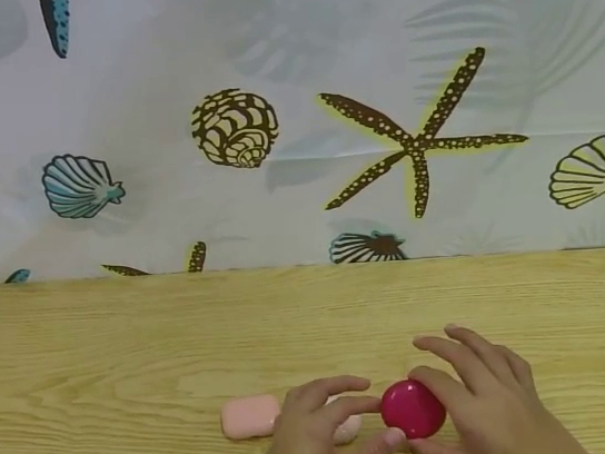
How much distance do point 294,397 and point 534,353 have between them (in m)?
0.290

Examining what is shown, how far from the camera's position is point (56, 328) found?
641 millimetres

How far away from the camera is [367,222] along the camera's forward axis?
64.3 cm

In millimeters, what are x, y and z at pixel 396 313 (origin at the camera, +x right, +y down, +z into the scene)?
(105, 108, 638)

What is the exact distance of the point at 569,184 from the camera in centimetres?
61.5

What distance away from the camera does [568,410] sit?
1.803ft

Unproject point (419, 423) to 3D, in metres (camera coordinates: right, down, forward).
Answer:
(0.087, 0.163, 0.419)

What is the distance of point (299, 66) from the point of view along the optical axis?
1.606ft

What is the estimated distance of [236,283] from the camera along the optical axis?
2.247 ft

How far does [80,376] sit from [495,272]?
1.617 feet

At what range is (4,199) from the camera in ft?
1.888

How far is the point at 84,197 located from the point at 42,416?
26.3 centimetres

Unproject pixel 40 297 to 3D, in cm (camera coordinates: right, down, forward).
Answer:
(-33.6, 9.9, 68.3)

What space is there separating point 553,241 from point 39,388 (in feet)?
2.017

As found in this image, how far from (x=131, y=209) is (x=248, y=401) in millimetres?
260

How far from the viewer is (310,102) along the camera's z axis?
0.517 m

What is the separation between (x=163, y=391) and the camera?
1.888 ft

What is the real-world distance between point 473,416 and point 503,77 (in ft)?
1.049
